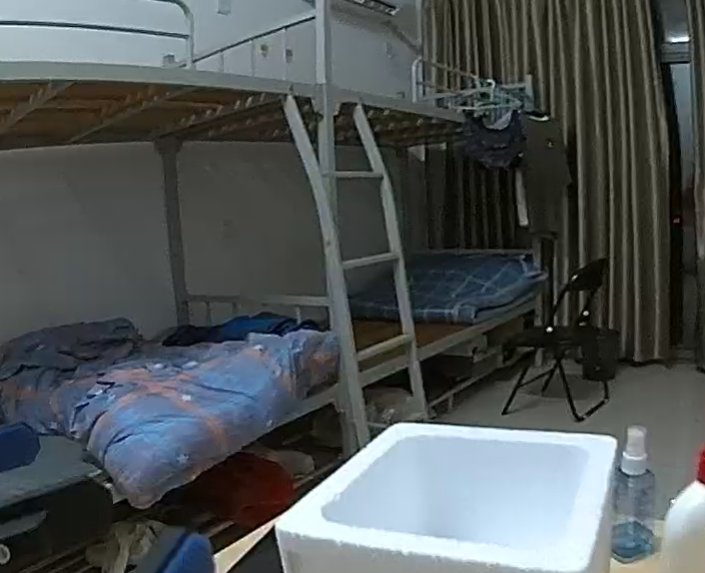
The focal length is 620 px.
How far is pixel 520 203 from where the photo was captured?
11.208 feet

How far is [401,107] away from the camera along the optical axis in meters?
2.54

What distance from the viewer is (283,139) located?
3.15 meters

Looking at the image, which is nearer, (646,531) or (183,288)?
(646,531)

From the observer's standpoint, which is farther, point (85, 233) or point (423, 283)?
point (423, 283)

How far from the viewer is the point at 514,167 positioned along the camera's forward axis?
336.0 cm

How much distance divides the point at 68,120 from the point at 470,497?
198.9cm

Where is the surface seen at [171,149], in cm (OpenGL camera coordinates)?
(-84.7, 63.6, -271.9)

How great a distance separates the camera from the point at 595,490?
1.049ft

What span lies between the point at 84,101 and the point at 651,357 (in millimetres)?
3316

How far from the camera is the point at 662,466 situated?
213.0 cm

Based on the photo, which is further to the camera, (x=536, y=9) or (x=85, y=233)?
(x=536, y=9)

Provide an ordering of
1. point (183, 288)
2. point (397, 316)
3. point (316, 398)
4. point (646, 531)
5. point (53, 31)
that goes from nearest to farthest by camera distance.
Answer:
point (646, 531) → point (316, 398) → point (53, 31) → point (183, 288) → point (397, 316)

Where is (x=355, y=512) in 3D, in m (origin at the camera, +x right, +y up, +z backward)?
(-0.001, -0.144, -0.377)

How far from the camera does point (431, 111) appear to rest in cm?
271.5

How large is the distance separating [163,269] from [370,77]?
1.93 metres

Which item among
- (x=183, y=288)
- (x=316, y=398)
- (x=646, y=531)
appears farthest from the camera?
(x=183, y=288)

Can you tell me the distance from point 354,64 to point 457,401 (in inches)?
84.34

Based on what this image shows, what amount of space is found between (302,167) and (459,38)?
1.57 meters

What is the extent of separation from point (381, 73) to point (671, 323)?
8.109 feet

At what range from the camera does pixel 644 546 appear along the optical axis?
483 millimetres

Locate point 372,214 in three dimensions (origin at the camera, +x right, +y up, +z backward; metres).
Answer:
(0.114, 0.441, -3.792)

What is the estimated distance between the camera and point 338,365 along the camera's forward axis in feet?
7.00
